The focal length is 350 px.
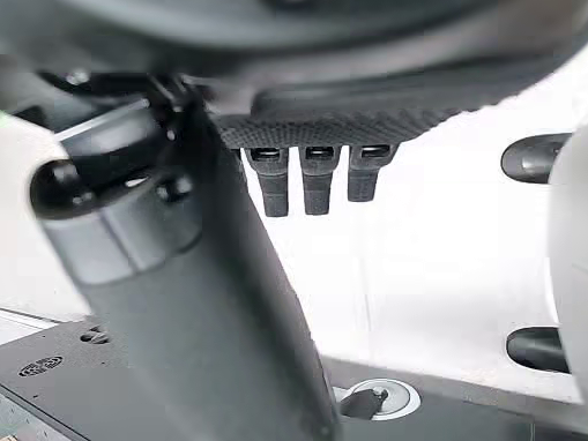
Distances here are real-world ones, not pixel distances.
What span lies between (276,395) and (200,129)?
2.10 inches

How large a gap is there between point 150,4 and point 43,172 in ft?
0.111

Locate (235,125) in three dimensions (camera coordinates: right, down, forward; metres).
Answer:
(-0.012, -0.019, 0.073)

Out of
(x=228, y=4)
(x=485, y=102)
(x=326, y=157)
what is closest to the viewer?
(x=228, y=4)

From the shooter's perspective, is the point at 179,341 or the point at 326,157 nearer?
the point at 179,341

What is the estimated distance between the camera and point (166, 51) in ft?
0.155

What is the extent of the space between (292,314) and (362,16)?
2.17 inches

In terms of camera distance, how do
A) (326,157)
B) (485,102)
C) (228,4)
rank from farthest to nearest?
(326,157) → (485,102) → (228,4)

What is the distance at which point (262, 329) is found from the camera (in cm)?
6.5

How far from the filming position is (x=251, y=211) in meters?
0.068

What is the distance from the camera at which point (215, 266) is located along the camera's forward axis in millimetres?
57

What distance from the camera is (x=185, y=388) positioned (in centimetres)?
6.0

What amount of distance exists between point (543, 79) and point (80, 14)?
2.83 inches

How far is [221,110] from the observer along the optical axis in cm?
6.4

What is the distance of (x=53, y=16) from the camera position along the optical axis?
4.1 centimetres

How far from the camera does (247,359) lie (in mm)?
63

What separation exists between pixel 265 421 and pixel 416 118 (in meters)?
0.068

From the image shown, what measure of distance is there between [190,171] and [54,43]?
2.3 cm

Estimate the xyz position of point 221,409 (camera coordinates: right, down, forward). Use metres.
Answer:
(-0.014, 0.036, 0.064)

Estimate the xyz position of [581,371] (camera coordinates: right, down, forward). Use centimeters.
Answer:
(7.1, 3.7, 8.8)

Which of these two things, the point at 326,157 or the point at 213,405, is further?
the point at 326,157

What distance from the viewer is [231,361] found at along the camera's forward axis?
61mm
